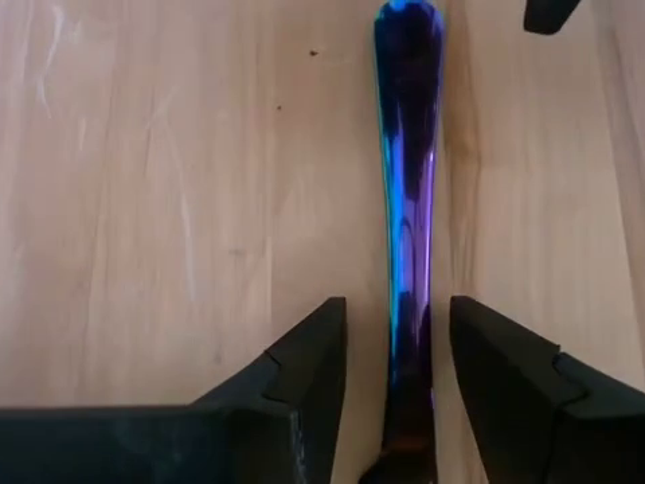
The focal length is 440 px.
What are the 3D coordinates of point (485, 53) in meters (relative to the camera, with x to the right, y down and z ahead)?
(0.047, -0.054, 0.120)

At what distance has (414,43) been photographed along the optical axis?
11.3 centimetres

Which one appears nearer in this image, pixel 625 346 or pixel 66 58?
pixel 625 346

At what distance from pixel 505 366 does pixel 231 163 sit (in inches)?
3.24

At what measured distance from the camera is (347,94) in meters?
0.119

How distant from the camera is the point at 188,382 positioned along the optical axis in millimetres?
105

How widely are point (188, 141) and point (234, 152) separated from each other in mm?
13

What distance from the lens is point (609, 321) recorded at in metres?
0.102

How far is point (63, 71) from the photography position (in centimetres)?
12.5

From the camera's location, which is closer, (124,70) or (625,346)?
(625,346)

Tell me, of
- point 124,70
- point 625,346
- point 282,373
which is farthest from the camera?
point 124,70

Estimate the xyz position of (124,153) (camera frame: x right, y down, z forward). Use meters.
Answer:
(-0.052, -0.023, 0.119)

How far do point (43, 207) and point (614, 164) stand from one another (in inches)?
5.92

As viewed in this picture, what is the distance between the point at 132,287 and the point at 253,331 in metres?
0.032

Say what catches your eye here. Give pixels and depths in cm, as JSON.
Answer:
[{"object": "counter", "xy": [128, 200], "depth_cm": 11.6}]

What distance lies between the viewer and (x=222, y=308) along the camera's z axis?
10.8 cm

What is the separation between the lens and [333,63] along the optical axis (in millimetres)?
122

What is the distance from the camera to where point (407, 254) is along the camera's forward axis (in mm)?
104
